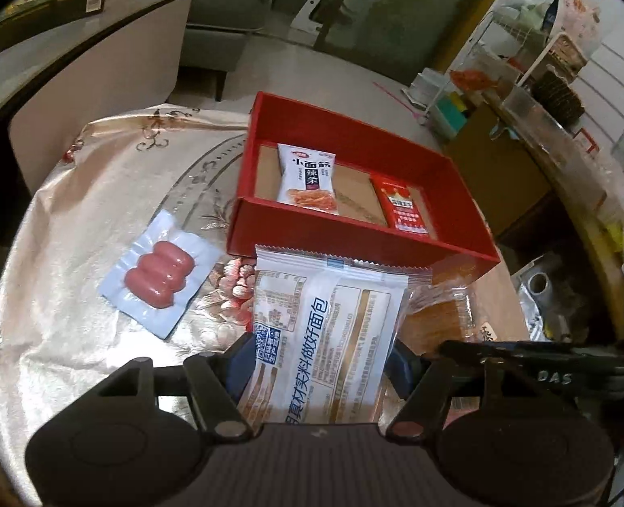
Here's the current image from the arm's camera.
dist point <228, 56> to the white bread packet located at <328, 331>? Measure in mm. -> 868 millimetres.
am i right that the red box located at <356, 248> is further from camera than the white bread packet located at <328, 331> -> Yes.
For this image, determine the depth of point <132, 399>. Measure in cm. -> 6.2 centimetres.
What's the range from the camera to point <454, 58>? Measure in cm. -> 130.2 centimetres.
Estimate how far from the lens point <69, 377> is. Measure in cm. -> 15.0 centimetres.
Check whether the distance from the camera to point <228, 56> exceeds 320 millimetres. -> Yes.
